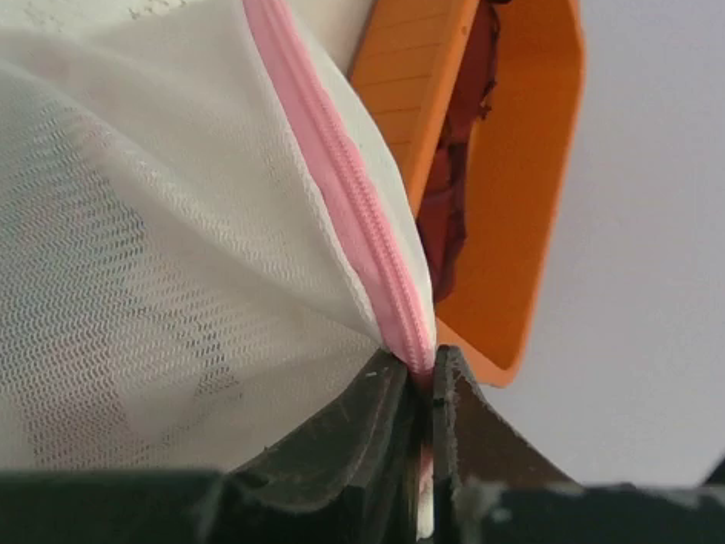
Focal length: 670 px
Between pixel <521, 89> and pixel <372, 91>, the one closer to the camera is pixel <372, 91>.
From the viewpoint of this photo, pixel <598, 344> is 0.769 m away.
Relative to the camera, pixel <94, 331> sits at a depth of 0.181 m.
